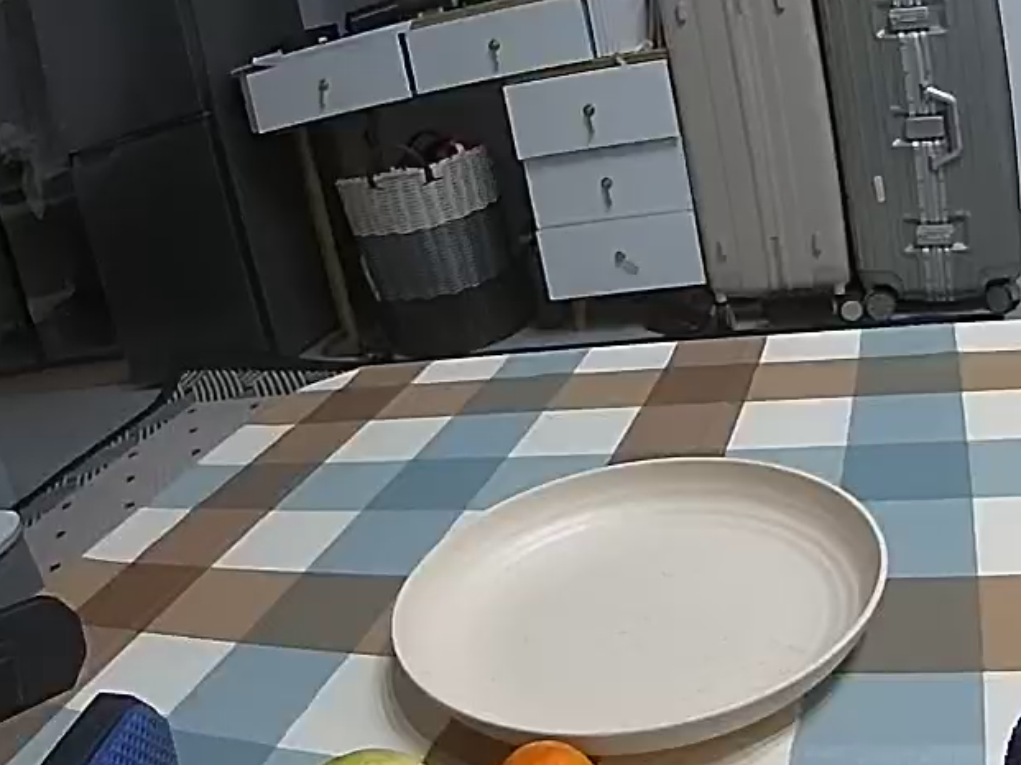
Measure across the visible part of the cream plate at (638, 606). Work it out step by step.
Physical span: about 19.5 cm
Edges: (394, 641), (885, 571)
Span in pixels = sqrt((885 - 394)^2 + (641 - 571)^2) = 496 px
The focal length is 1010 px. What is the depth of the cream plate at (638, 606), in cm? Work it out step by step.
Distance from the camera = focal length * physical span / span in pixels = 1010 * 19.5 / 496 = 39.7 cm
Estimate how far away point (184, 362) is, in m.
2.462
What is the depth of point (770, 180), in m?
1.911
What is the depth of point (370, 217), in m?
2.156
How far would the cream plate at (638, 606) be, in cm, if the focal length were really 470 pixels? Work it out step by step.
Distance from the camera = focal length * physical span / span in pixels = 470 * 19.5 / 496 = 18.5 cm
